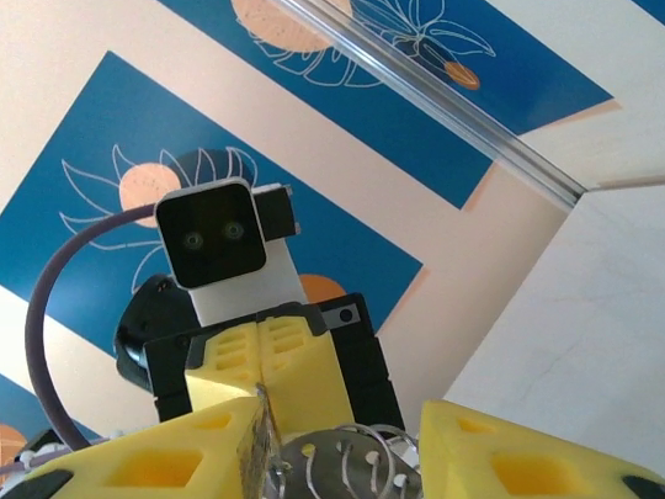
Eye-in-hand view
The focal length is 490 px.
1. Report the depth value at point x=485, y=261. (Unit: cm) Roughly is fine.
roughly 81 cm
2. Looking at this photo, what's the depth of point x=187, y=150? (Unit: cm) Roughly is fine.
roughly 78 cm
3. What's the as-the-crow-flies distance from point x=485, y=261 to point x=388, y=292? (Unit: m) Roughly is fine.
roughly 0.17 m
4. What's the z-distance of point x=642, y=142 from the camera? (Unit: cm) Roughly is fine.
roughly 55 cm
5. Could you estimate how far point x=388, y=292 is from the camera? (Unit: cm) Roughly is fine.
roughly 81 cm
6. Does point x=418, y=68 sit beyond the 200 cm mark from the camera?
nope
